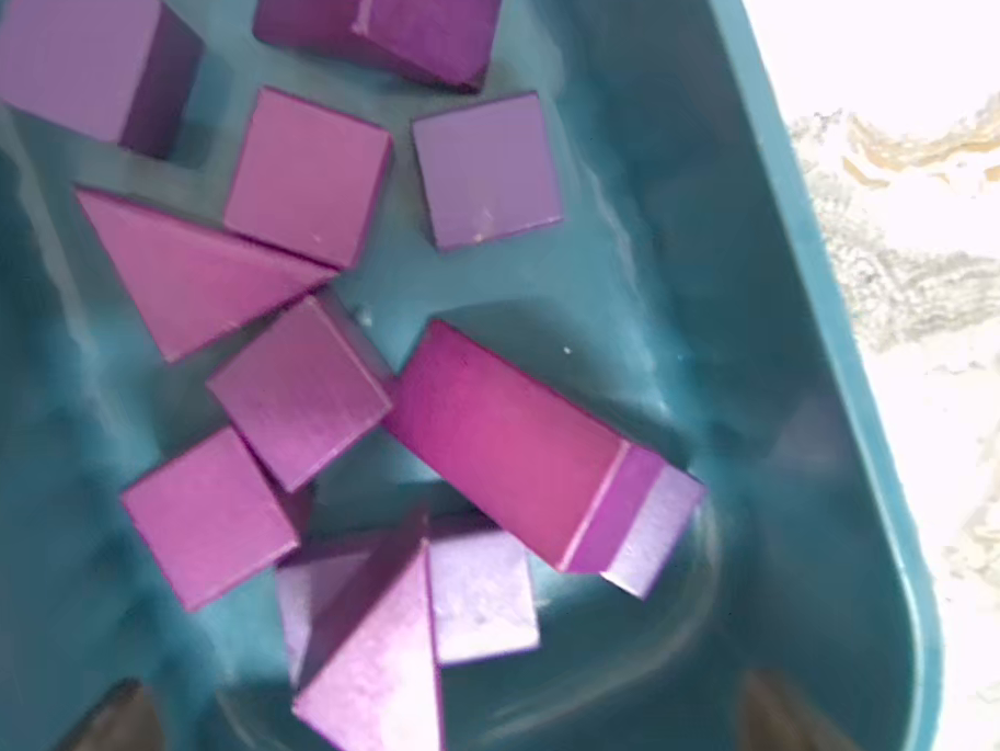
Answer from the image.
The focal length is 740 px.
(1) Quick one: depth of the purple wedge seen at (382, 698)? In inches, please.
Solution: 6 inches
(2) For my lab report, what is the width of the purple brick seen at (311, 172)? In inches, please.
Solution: 1 inch
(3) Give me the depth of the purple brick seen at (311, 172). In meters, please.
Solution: 0.15 meters
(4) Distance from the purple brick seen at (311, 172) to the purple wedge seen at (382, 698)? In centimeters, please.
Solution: 10 centimeters
